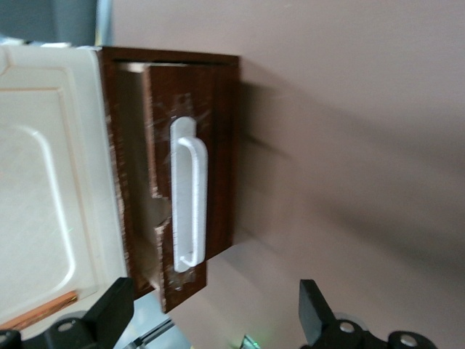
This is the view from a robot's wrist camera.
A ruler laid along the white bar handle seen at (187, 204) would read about nineteen centimetres.
